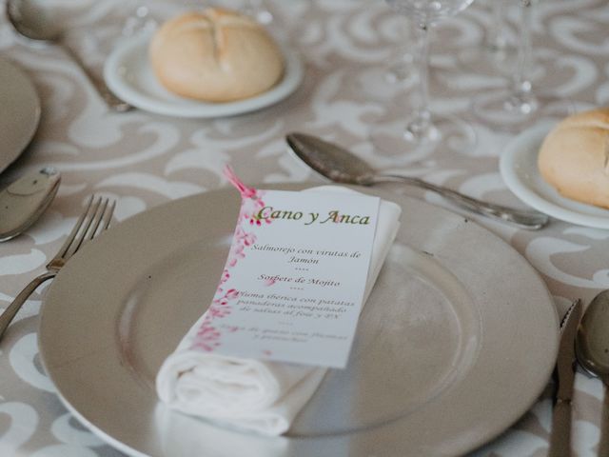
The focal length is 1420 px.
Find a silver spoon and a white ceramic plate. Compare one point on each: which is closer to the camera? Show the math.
Silver spoon: pixel (367, 175), depth: about 99.6 cm
White ceramic plate: pixel (161, 101), depth: about 109.7 cm
Depths: 99.6 < 109.7
Answer: silver spoon
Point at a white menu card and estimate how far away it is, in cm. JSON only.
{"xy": [292, 277], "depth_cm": 84.7}
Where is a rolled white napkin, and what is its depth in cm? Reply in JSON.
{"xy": [255, 378], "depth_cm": 75.8}
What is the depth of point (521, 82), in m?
1.12
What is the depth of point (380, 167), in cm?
102.6
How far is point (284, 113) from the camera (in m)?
1.10
